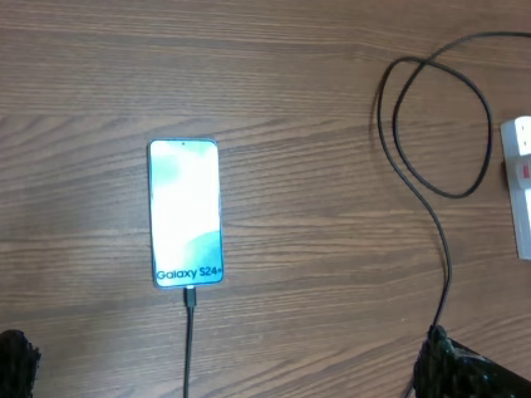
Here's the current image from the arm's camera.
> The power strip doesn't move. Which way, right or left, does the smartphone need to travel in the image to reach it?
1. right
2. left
1
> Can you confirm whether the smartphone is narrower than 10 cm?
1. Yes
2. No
1
